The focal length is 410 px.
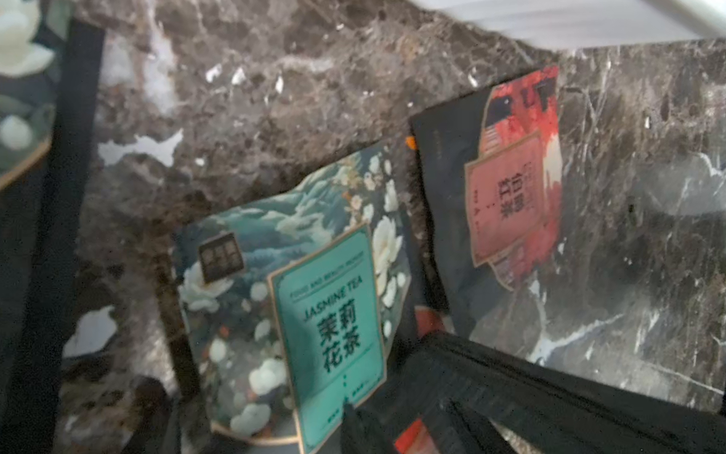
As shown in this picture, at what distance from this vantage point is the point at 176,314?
0.091 meters

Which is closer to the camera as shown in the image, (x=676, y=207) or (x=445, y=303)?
(x=445, y=303)

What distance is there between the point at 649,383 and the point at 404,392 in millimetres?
293

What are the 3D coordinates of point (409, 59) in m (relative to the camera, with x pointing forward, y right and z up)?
(0.135, 0.014, 0.050)

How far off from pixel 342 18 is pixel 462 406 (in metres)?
0.108

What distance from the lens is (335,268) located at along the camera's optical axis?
11.1 centimetres

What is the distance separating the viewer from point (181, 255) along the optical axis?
3.37 inches

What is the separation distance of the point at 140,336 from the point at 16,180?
1.73 inches

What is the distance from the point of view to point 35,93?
0.053 m

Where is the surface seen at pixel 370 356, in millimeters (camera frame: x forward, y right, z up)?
(124, 1, -34)

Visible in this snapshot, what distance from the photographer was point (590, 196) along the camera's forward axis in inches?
9.67

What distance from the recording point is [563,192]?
0.737 ft

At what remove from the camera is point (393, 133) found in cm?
13.5

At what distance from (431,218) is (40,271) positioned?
12.2 cm

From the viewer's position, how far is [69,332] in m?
0.075

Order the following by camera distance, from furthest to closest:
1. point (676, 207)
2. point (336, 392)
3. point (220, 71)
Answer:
point (676, 207), point (336, 392), point (220, 71)

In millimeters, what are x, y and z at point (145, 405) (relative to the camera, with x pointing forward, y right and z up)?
(89, -50, -38)

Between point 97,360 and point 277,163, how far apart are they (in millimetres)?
59

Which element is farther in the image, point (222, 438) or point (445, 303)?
point (445, 303)

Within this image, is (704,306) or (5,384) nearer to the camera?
(5,384)

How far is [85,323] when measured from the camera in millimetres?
77

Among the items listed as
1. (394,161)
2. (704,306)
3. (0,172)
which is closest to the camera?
(0,172)

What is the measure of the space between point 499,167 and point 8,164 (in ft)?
0.521
